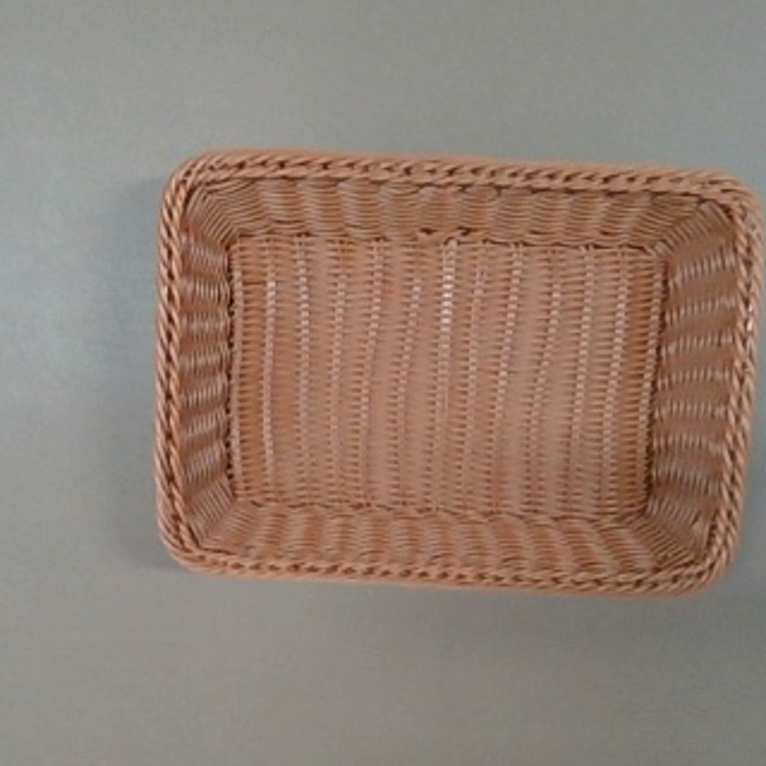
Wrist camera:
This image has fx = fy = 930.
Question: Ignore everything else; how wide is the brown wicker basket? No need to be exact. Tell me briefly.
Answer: Probably around 24 centimetres.

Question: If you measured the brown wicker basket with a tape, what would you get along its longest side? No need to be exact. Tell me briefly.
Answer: Maybe 34 centimetres.

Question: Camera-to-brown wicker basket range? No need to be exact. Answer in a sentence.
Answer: It's 59 centimetres away.

